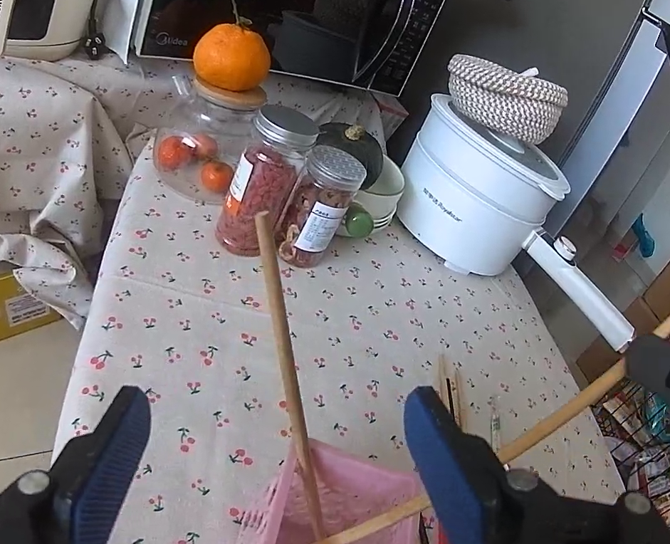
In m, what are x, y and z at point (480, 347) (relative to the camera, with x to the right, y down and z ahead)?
(0.177, 0.089, 0.504)

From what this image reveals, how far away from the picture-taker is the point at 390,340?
1.469ft

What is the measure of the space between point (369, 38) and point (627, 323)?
0.55 metres

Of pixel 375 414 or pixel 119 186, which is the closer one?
pixel 375 414

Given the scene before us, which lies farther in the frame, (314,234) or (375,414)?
(314,234)

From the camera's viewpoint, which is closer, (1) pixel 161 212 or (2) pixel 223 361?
(2) pixel 223 361

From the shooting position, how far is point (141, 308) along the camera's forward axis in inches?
13.29

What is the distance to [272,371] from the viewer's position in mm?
355

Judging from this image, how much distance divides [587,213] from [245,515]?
79.7 cm

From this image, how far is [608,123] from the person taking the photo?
601mm

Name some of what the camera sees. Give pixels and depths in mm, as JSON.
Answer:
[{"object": "jars", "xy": [265, 189], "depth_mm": 392}, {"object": "cherry-print worktop", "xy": [181, 332], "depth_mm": 339}]

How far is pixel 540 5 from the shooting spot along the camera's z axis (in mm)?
638

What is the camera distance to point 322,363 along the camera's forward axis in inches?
15.13

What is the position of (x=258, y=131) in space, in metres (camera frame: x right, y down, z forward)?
(-0.064, -0.122, 0.361)

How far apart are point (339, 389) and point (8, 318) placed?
51.0 cm

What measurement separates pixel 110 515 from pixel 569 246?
1.986 feet

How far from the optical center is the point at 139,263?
37.1 centimetres

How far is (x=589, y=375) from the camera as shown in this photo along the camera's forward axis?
116.9 cm
